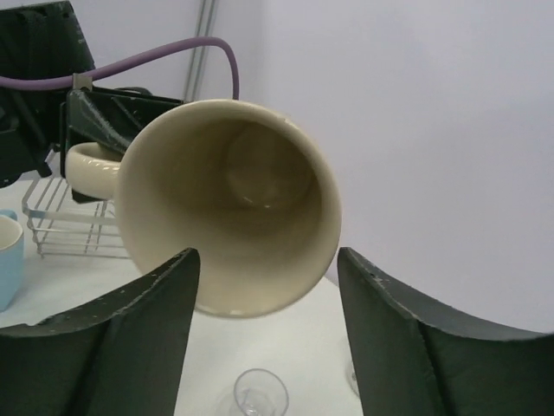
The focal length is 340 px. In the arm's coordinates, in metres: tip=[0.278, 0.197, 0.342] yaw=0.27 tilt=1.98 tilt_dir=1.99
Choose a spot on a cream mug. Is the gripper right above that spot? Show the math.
Cream mug: at (220, 178)
Where the gripper would land: (257, 284)
Error right in the picture ≈ -0.032 m
Error up in the picture ≈ 0.064 m
Picture right, in the arm's axes = (cos(yaw), sin(yaw)) = (cos(0.27), sin(0.27)) = (0.964, 0.267)
Picture up, in the arm's axes = (-sin(yaw), cos(yaw)) = (-0.267, 0.964)
Move = error right × picture right + error up × picture up = -0.032 × (0.964, 0.267) + 0.064 × (-0.267, 0.964) = (-0.048, 0.053) m
Target = tip + move = (0.278, 0.197) + (-0.048, 0.053) = (0.230, 0.250) m
Distance to move = √((-0.048)² + 0.053²) = 0.072 m
Lined up (within 0.02 m)? 0.072 ≥ 0.02, so no
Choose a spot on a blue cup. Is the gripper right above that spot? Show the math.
Blue cup: at (10, 229)
Where the gripper would land: (257, 284)
Error right in the picture ≈ -0.269 m
Error up in the picture ≈ 0.244 m
Picture right, in the arm's axes = (cos(yaw), sin(yaw)) = (cos(0.27), sin(0.27)) = (0.964, 0.267)
Picture up, in the arm's axes = (-sin(yaw), cos(yaw)) = (-0.267, 0.964)
Move = error right × picture right + error up × picture up = -0.269 × (0.964, 0.267) + 0.244 × (-0.267, 0.964) = (-0.324, 0.163) m
Target = tip + move = (0.278, 0.197) + (-0.324, 0.163) = (-0.046, 0.360) m
Distance to move = √((-0.324)² + 0.163²) = 0.363 m
Lined up (within 0.02 m)? 0.363 ≥ 0.02, so no
